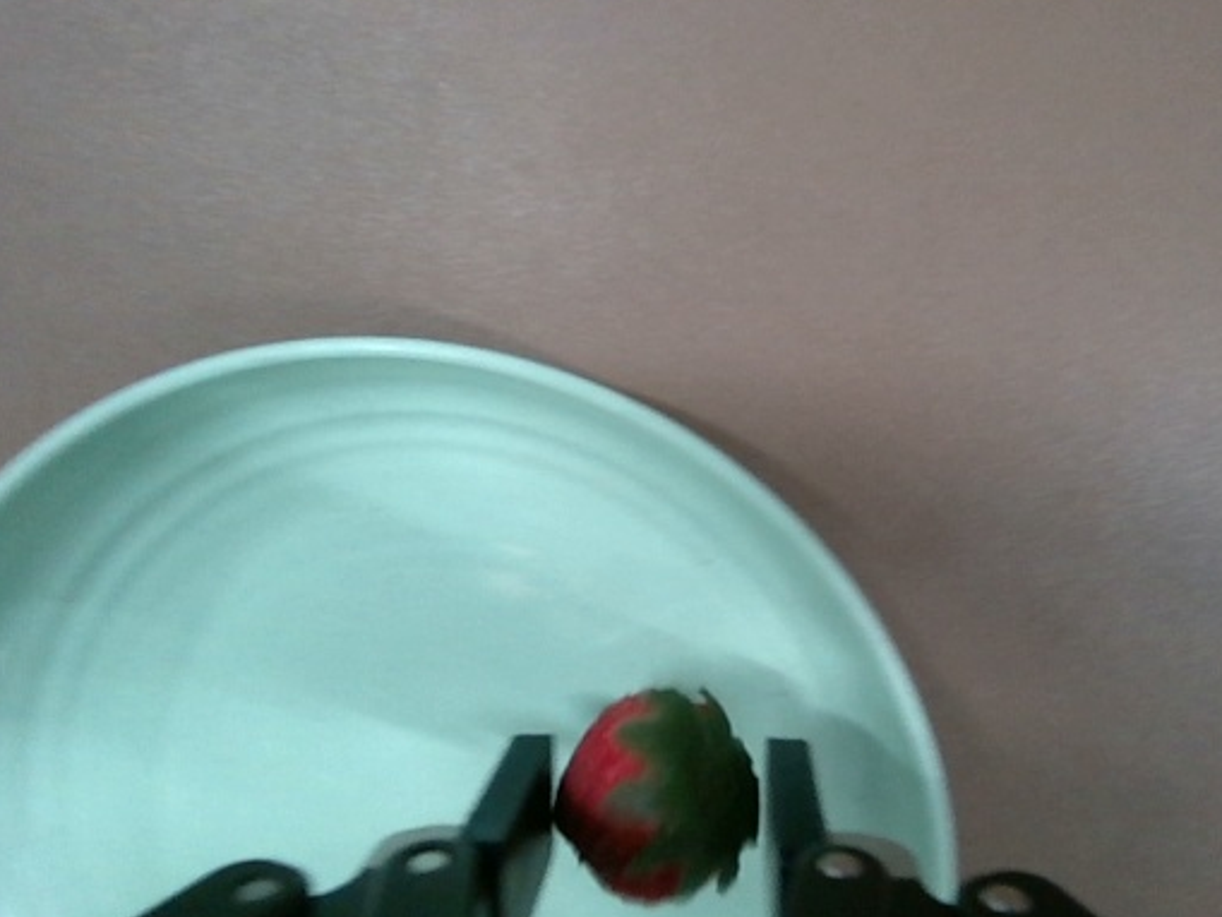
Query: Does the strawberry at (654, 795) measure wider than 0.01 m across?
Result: Yes
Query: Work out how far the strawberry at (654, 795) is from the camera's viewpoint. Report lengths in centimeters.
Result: About 13.6 cm
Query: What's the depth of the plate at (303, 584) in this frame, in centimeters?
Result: About 17.7 cm
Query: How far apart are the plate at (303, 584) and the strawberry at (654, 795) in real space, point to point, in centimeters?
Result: About 8.5 cm
